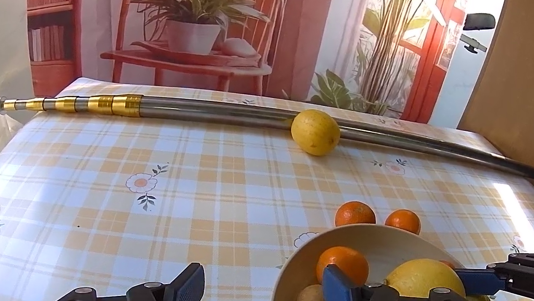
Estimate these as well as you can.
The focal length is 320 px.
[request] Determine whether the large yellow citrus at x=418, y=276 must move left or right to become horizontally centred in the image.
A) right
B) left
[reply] B
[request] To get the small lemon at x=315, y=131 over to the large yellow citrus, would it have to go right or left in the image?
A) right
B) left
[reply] A
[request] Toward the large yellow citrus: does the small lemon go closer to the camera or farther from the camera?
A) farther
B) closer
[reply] B
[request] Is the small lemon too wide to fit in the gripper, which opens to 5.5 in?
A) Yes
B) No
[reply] B
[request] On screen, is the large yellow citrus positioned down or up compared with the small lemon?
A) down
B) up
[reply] A
